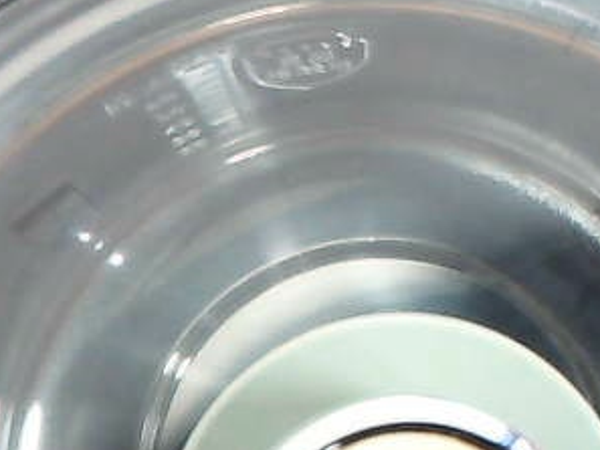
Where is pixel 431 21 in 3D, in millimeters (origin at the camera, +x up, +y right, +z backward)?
(42, 27, -194)

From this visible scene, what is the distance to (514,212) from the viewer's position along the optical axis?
253 millimetres

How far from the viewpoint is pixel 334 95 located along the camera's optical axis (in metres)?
0.22

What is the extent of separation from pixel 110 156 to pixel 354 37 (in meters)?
0.06

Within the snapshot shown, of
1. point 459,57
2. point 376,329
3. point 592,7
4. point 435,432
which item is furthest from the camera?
point 459,57

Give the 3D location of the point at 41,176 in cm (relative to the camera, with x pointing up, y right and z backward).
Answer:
(1.0, -5.3, -20.3)

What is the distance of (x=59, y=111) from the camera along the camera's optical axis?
0.19 m

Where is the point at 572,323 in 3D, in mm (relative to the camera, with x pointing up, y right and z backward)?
(-28, 79, -258)

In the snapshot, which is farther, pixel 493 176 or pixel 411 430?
pixel 493 176

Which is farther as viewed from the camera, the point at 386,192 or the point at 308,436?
the point at 386,192

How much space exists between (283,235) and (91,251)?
0.06 m

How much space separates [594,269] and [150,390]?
0.433 feet

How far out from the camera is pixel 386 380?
13.2cm

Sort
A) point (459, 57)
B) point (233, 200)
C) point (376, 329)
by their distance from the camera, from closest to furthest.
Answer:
point (376, 329) → point (459, 57) → point (233, 200)

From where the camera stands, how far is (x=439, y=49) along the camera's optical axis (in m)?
0.20

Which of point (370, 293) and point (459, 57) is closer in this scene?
point (459, 57)

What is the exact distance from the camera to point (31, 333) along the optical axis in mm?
230

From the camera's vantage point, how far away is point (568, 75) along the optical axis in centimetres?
19.6

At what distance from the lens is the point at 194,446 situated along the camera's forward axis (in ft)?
0.46

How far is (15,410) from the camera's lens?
23.5 cm

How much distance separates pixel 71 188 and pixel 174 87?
0.03 m

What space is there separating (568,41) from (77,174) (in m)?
0.11
